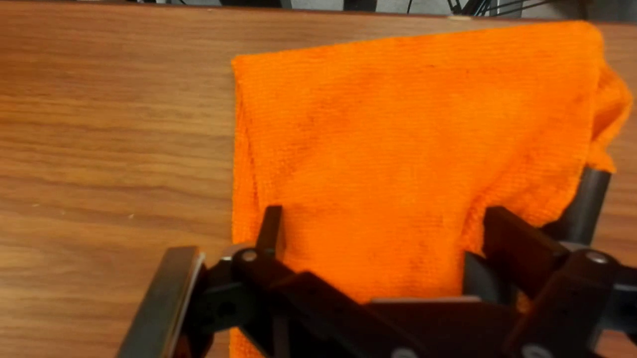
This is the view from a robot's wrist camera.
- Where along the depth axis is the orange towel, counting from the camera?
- 165 mm
